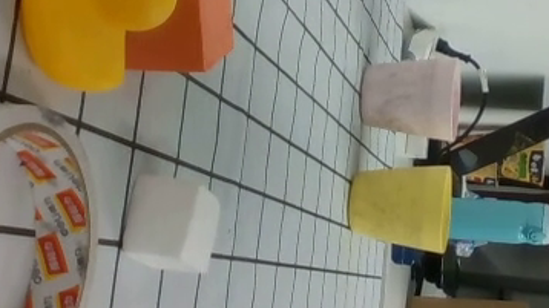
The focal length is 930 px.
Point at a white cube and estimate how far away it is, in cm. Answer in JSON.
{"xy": [172, 216], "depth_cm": 37.9}
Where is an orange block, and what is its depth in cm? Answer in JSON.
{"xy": [193, 40], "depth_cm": 35.5}
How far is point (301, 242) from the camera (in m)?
0.67
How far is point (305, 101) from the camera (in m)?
0.66
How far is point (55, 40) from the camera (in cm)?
29.6
